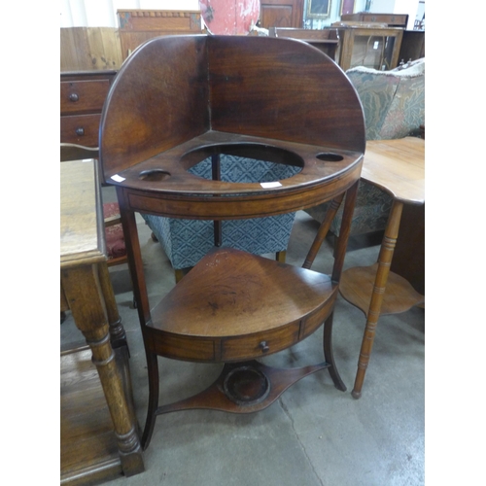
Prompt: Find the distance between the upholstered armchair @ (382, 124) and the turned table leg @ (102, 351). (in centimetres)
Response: A straight line from the upholstered armchair @ (382, 124) to the turned table leg @ (102, 351) would be 136 centimeters long.

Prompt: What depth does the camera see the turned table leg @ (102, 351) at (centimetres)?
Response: Seen from the camera, the turned table leg @ (102, 351) lies at a depth of 103 centimeters.

